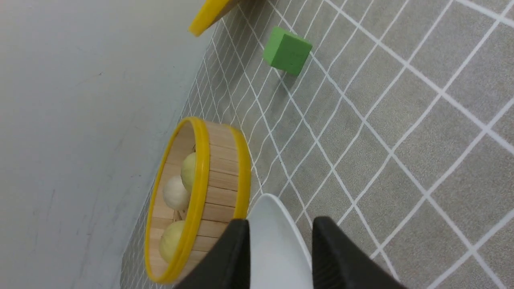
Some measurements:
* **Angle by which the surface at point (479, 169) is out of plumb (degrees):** 90°
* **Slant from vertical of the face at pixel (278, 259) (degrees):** 88°
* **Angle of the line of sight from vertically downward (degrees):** 65°
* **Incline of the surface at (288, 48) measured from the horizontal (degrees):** 90°
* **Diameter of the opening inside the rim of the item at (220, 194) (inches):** 8.3 inches
